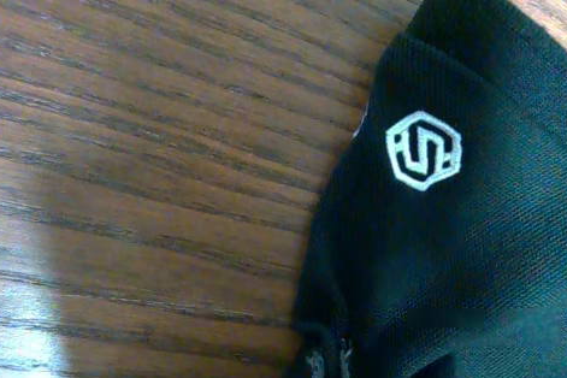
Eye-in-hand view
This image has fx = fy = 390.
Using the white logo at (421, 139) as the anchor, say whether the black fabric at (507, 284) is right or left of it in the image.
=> right
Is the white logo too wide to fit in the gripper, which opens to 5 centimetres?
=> no
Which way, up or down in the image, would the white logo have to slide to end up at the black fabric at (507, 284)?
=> down
